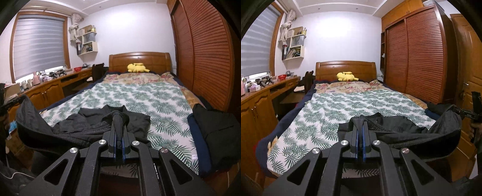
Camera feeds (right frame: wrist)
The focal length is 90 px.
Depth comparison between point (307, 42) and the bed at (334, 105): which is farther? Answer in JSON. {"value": "point (307, 42)"}
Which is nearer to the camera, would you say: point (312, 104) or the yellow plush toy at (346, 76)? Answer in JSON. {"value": "point (312, 104)"}
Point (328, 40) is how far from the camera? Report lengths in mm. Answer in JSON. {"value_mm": 1783}
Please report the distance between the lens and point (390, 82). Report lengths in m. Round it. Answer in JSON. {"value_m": 1.81}
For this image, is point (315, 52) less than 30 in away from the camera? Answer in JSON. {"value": false}
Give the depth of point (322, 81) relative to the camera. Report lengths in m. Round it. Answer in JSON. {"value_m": 1.78}
